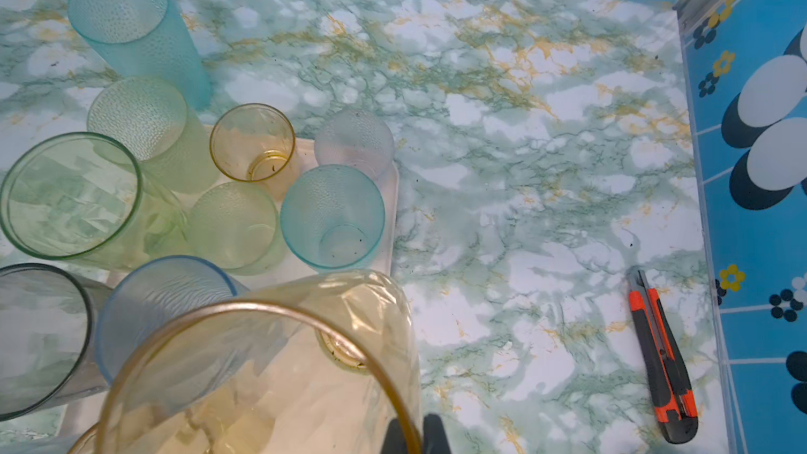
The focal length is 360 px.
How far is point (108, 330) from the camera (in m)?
0.216
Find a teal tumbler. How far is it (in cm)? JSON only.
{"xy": [123, 14], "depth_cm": 30.9}
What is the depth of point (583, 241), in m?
0.419
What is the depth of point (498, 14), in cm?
49.4
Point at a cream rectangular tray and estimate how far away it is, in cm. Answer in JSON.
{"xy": [81, 416], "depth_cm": 31.7}
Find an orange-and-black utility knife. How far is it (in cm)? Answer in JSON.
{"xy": [673, 402], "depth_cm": 36.4}
